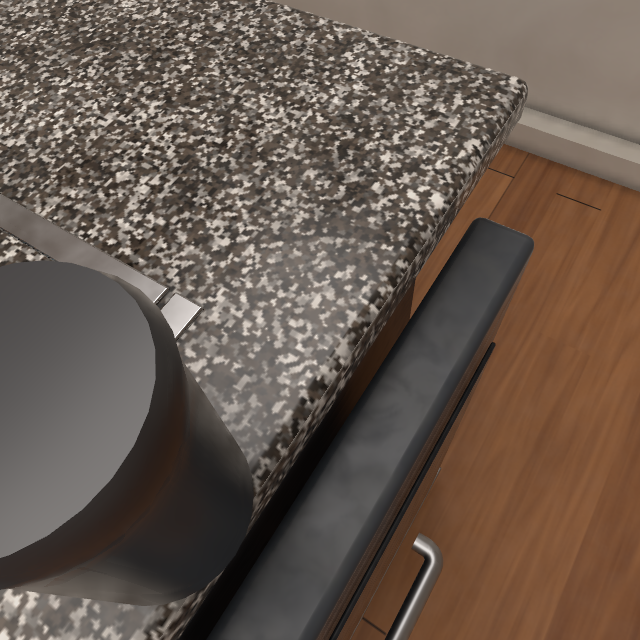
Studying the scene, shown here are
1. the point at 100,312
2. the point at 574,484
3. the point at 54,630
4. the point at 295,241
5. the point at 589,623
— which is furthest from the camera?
the point at 574,484

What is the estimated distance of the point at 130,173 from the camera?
0.430 m

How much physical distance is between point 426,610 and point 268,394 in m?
0.966

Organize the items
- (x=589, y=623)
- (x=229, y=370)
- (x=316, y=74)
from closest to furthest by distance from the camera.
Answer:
(x=229, y=370)
(x=316, y=74)
(x=589, y=623)

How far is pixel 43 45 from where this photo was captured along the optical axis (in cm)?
52.4

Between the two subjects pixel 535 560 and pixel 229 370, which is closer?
pixel 229 370

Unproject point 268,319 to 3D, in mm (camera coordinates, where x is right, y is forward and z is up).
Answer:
(-33, 354, 0)

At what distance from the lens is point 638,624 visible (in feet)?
3.465

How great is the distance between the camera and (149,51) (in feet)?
1.666

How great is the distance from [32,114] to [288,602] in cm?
44.4

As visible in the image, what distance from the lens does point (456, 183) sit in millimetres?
404

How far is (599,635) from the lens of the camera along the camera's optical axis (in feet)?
3.449

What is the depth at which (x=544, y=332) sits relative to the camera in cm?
138.1

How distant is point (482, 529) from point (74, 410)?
1.165 metres

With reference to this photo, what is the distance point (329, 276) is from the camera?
36.8cm

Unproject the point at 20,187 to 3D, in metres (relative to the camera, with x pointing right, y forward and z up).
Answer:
(-0.236, 0.430, 0.105)

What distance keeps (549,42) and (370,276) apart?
145.6cm

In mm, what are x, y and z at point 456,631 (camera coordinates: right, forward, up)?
(268, 1071, -612)

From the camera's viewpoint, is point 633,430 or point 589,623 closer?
point 589,623

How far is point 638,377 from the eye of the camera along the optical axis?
1305 mm

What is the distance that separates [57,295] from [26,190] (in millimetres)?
304

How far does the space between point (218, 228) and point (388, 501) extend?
228 mm

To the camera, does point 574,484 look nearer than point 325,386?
No
